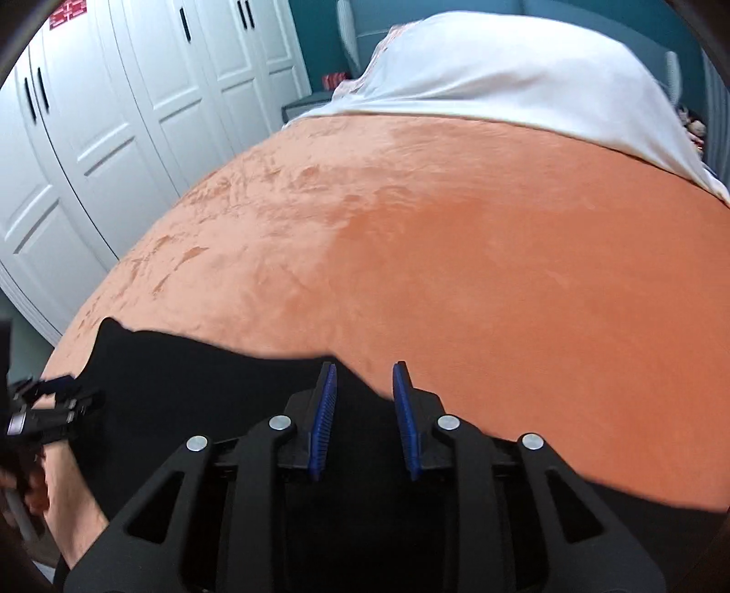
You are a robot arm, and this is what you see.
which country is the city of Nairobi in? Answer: Nairobi is in Kenya.
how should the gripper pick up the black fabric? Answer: Pinch a raised fold, lift gently
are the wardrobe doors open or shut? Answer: The wardrobe doors are shut.
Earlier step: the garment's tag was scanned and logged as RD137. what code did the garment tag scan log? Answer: The garment tag was logged as RD137.
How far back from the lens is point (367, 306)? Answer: 238 mm
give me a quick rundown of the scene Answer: A bedroom seen from a gripper camera, with a bed under an orange cover and a white cloth at the far end. Black fabric lies at the near edge by the gripper jaws, and a second gripper shows at the left. White paneled wardrobes stand along the left side.
